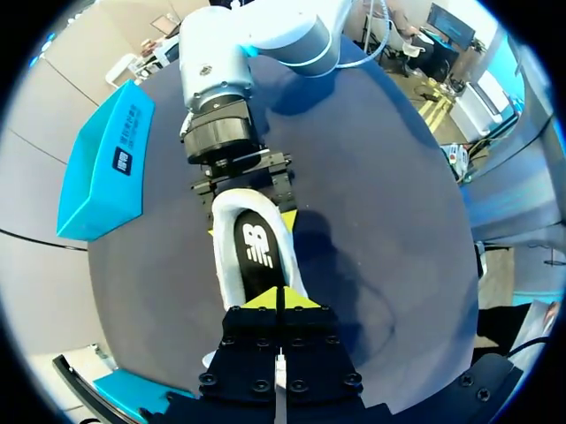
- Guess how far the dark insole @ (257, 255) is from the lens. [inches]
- That's 7.3 inches.
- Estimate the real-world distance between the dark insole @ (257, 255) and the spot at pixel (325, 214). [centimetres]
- Straight line: 13.2 centimetres.
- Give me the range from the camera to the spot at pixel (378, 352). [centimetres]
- I'd estimate 21.4 centimetres.
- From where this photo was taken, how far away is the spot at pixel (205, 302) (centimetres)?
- Looks like 26.7 centimetres.
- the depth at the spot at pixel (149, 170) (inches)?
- 13.4 inches.
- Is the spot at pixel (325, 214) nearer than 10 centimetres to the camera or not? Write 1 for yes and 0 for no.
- 0
